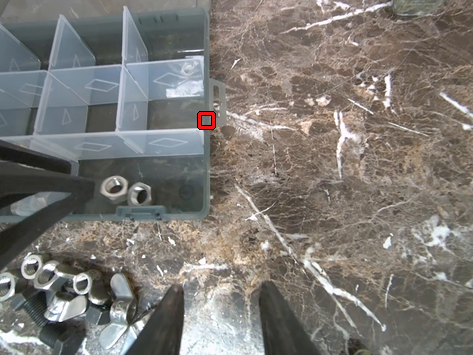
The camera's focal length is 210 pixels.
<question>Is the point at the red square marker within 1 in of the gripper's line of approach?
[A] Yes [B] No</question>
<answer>[B] No</answer>
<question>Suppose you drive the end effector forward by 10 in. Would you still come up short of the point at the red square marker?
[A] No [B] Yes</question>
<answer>[A] No</answer>
